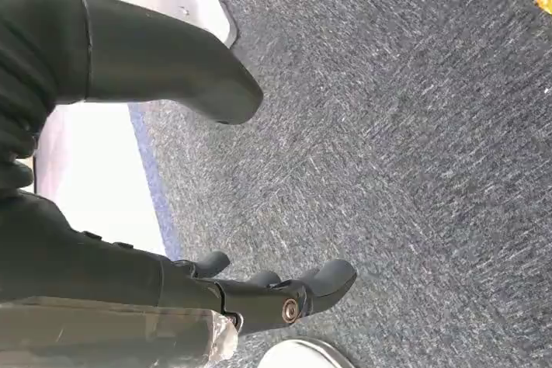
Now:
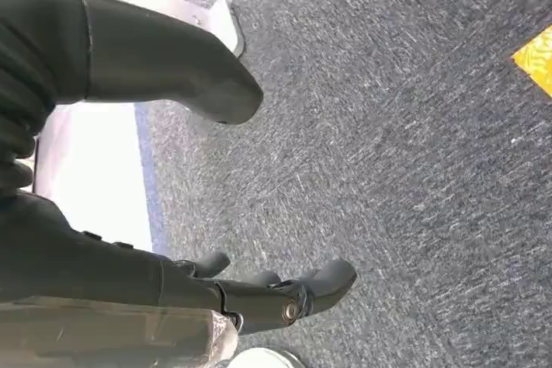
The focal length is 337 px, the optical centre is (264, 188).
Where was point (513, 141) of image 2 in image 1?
[546, 91]
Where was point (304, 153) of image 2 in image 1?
[315, 134]
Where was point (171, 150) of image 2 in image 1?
[173, 149]
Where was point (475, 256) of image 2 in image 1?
[516, 218]
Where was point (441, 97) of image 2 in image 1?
[459, 55]
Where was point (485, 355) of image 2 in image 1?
[540, 322]
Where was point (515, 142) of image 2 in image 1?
[549, 92]
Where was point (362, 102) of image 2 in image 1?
[371, 72]
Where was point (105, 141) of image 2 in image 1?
[103, 149]
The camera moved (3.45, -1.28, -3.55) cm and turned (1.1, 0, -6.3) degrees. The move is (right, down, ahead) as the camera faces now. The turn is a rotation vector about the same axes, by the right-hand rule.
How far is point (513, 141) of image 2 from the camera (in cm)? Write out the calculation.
Same point in image 1: (546, 91)
Lens distortion: small
With the camera's turn undone = (546, 91) rotated by (-1.1, 0, 6.3) degrees = (553, 129)
Shift in x = 553 - 513 = 40 px
Pixels from centre = 553 - 264 = 289 px
Depth = (focal length * move right - pixels from centre * move ahead) / shift = (337 * 3.45 - 289 * (-3.55)) / 40 = (1162.65 - (-1025.95)) / 40 = 2188.6 / 40 = 54.7 cm
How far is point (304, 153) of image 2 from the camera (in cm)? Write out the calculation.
Same point in image 1: (315, 134)
Lens distortion: small
With the camera's turn undone = (315, 134) rotated by (-1.1, 0, 6.3) degrees = (320, 147)
Shift in x = 320 - 304 = 16 px
Pixels from centre = 320 - 264 = 56 px
Depth = (focal length * move right - pixels from centre * move ahead) / shift = (337 * 3.45 - 56 * (-3.55)) / 16 = (1162.65 - (-198.8)) / 16 = 1361.45 / 16 = 85.1 cm
